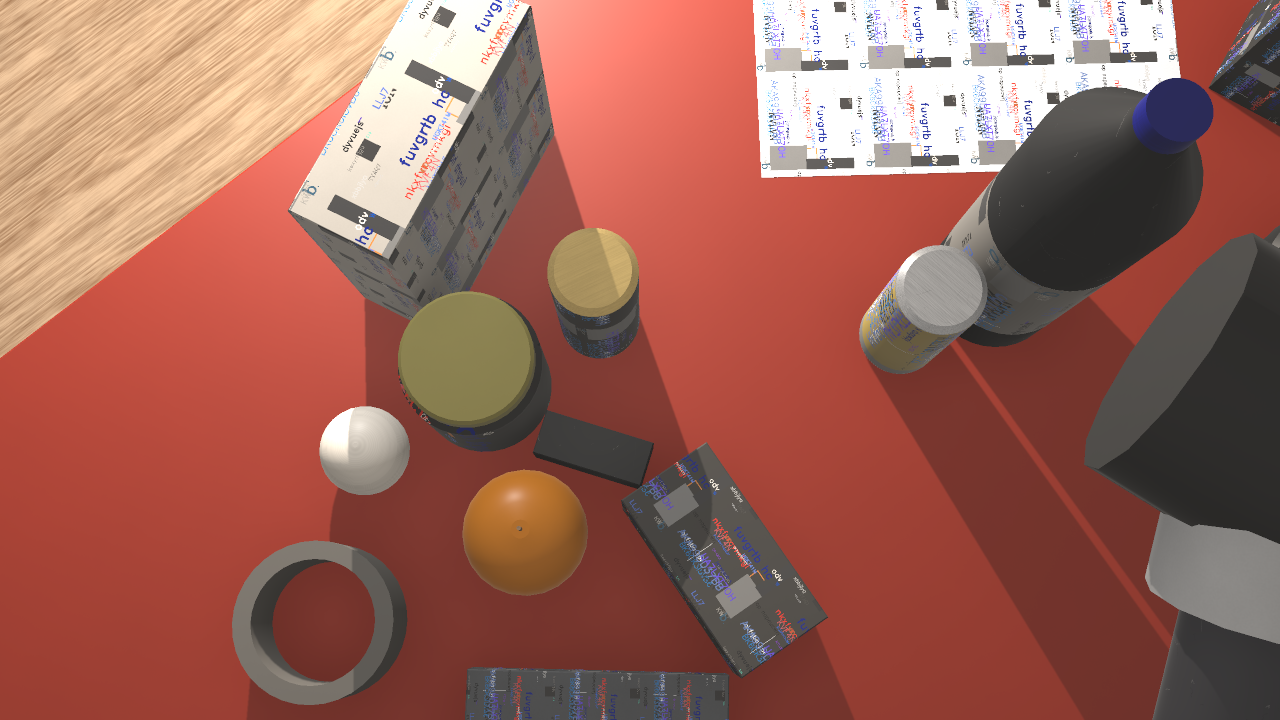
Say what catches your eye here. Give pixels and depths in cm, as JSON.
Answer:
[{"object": "can", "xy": [595, 291], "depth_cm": 73.8}]

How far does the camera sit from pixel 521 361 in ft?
2.481

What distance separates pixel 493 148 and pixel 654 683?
341 millimetres

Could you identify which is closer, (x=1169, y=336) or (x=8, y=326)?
(x=1169, y=336)

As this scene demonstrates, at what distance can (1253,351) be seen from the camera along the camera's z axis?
43.8cm

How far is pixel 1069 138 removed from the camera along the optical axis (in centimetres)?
62.7

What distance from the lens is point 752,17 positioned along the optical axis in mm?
914

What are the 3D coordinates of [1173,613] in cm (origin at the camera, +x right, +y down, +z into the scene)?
(34.5, 16.4, 83.5)

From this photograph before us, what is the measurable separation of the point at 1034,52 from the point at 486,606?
0.538 m

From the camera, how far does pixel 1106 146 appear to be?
605mm

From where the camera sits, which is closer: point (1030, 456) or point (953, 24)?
point (1030, 456)

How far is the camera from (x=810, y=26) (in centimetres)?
91.2

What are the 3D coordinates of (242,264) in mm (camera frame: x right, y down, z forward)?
(-271, -65, 880)

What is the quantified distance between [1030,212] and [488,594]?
0.415 meters

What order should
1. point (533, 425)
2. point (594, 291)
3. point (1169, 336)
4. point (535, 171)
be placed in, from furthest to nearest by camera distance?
point (535, 171), point (533, 425), point (594, 291), point (1169, 336)

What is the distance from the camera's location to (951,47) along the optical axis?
0.909 metres

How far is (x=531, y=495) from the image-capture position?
0.783m

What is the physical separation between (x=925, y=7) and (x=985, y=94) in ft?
0.250
